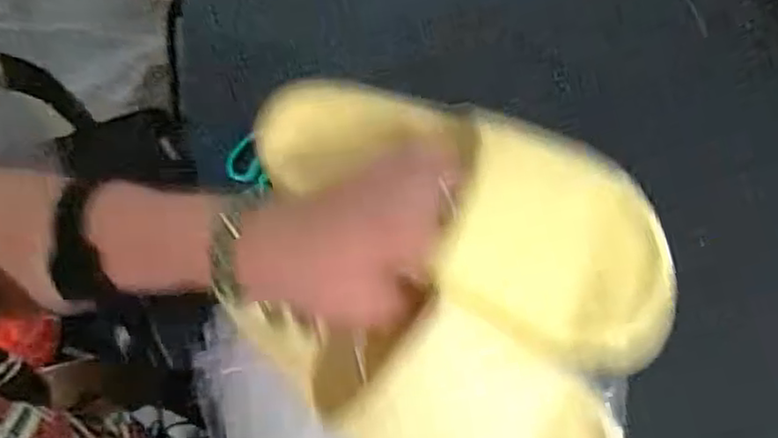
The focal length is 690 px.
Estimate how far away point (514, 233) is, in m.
0.342
